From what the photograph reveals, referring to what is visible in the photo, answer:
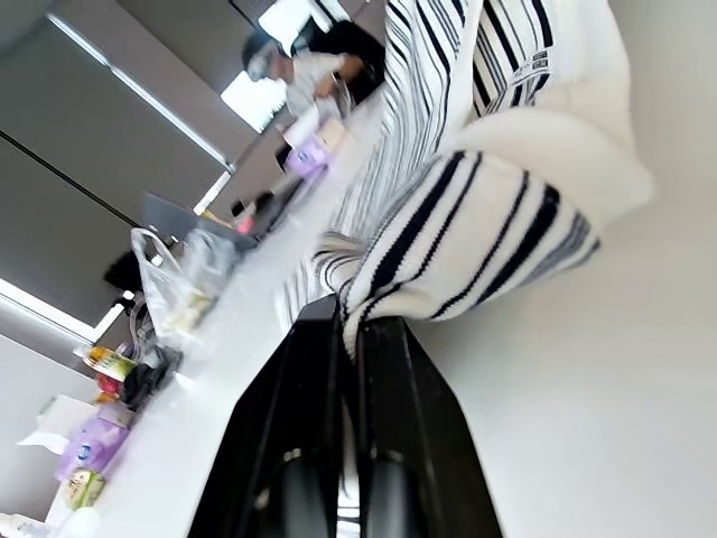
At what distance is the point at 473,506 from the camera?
0.157 feet

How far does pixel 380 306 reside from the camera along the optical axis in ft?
0.24

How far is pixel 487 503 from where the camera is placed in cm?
4.9

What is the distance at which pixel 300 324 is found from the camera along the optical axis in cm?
7.4

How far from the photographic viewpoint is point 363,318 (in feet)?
0.24

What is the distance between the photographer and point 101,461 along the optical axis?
0.65 m

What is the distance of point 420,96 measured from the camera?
0.607 ft

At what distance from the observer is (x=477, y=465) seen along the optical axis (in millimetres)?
53
